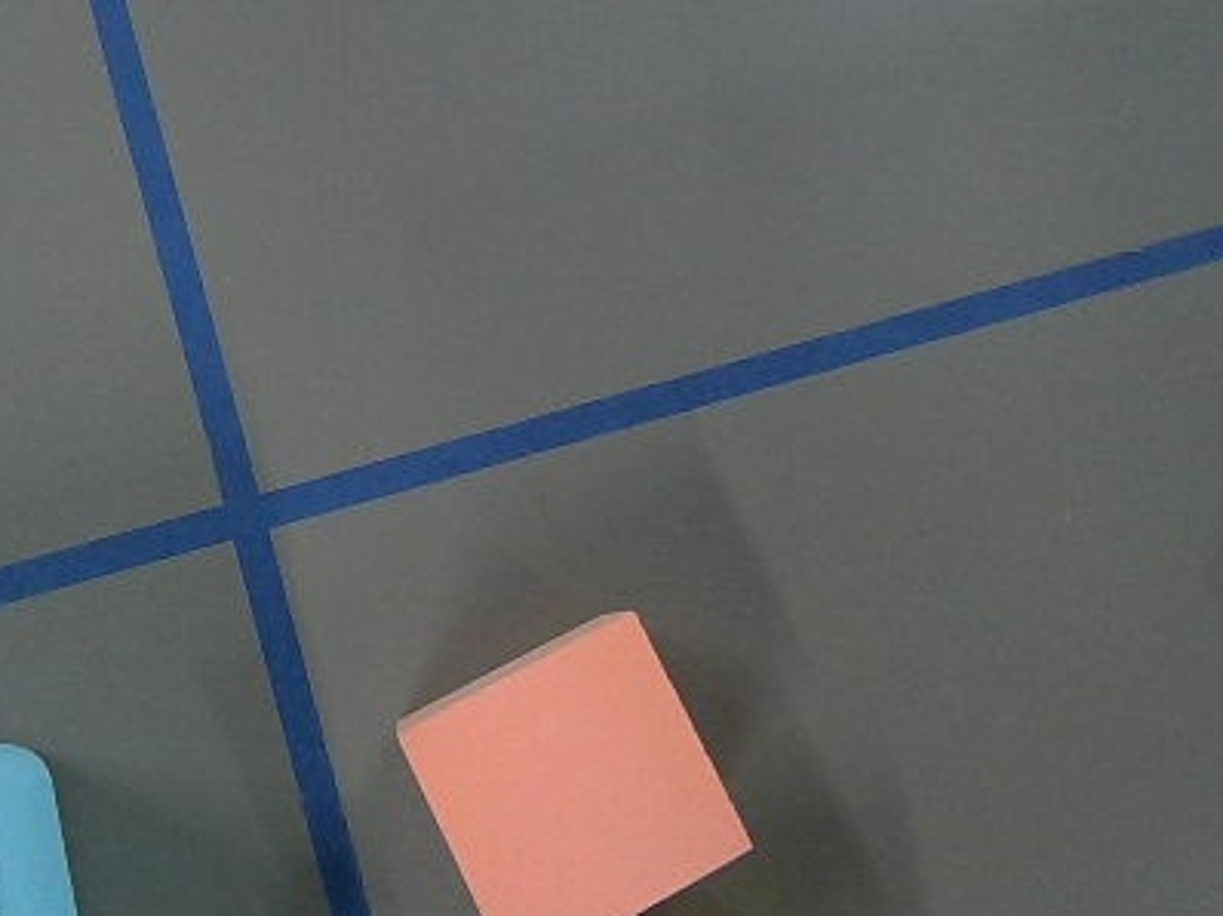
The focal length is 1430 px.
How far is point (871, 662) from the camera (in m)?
0.40
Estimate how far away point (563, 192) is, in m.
0.41
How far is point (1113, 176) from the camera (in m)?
0.42
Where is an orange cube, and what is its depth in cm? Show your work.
Pixel: (570, 779)
Endpoints: (509, 666), (633, 914)
Size in pixels = √((633 - 509)² + (914 - 666)²) = 277 px
Real size ≈ 6.2 cm
Depth = focal length × real size / size in pixels = 1430 × 6.2 / 277 = 32.0 cm
